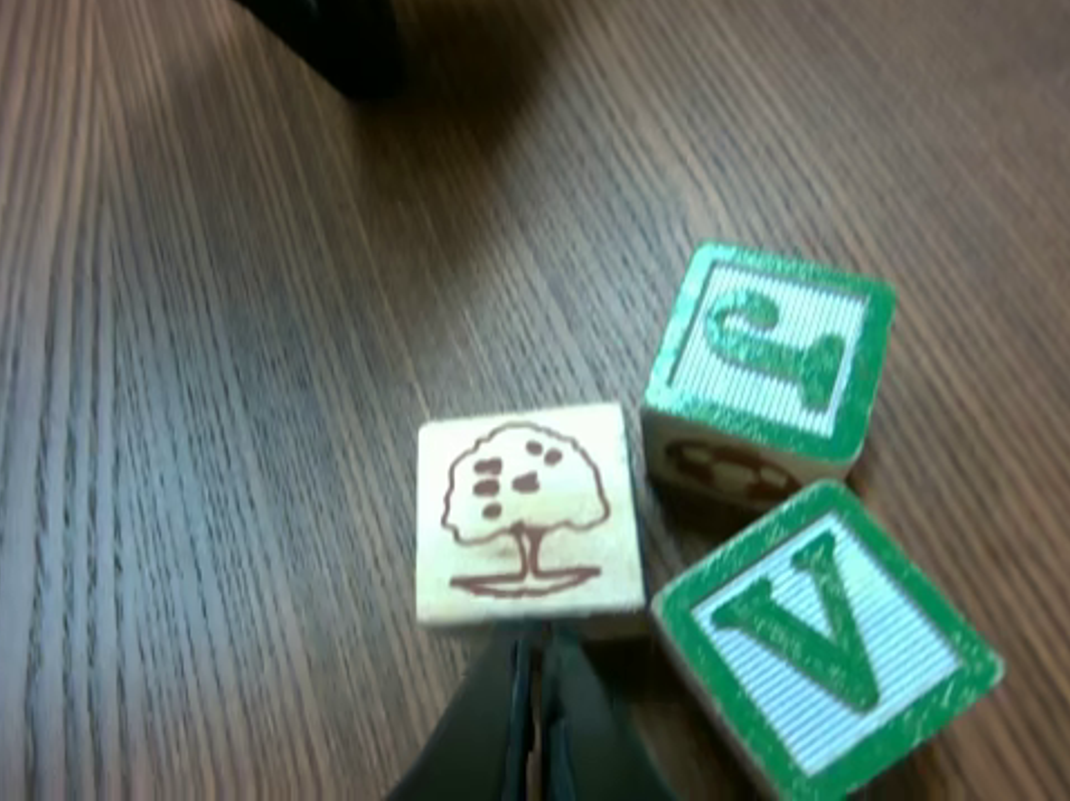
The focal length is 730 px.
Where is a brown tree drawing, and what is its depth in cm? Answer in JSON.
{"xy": [524, 515], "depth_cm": 9.8}
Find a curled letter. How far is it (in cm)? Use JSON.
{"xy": [766, 356], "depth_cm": 10.2}
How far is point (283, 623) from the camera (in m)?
0.129
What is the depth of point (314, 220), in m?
0.166
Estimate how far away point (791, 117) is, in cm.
15.5
